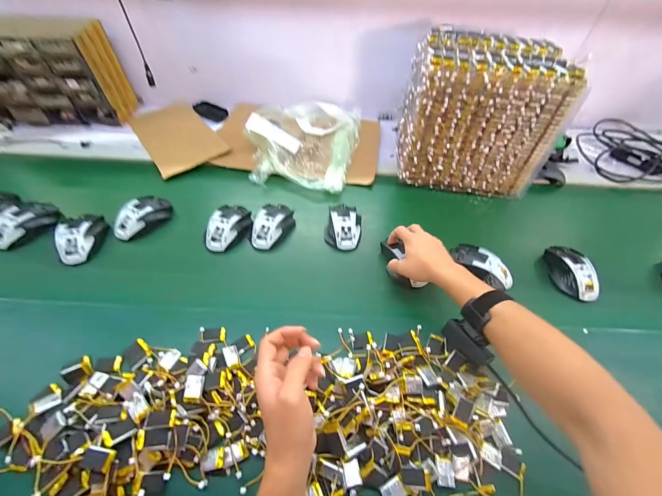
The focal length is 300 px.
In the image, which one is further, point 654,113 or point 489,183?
point 654,113

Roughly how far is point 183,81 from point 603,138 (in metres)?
1.290

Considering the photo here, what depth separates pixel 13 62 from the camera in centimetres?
70.7

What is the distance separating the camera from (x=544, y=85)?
1.792 ft

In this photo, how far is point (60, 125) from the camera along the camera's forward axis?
0.851m

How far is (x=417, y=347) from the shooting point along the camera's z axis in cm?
44.8

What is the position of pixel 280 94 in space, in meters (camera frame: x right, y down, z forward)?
(-0.164, -0.494, 0.970)

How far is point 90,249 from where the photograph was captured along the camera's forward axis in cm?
56.7

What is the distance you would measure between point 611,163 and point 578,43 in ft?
1.107

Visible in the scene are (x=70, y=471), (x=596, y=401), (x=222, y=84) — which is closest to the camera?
(x=596, y=401)

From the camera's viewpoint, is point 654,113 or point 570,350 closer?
point 570,350

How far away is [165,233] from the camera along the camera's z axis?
64.7cm

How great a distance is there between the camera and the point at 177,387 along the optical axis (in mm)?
396

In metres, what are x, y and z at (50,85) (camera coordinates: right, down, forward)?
(-0.702, -0.409, 0.755)

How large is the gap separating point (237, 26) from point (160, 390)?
0.912 meters

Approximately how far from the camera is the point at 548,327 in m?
0.325

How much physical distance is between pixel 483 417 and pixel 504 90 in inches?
21.81

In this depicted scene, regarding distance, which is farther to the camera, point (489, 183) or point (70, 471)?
point (489, 183)

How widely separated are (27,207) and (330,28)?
85.3cm

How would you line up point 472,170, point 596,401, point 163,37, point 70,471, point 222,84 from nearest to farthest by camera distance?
point 596,401 < point 70,471 < point 472,170 < point 163,37 < point 222,84

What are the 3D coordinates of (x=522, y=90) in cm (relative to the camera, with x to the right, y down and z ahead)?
(35.3, -29.1, 55.6)

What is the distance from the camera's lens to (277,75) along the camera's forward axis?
0.933 m

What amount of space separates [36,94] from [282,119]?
2.040ft
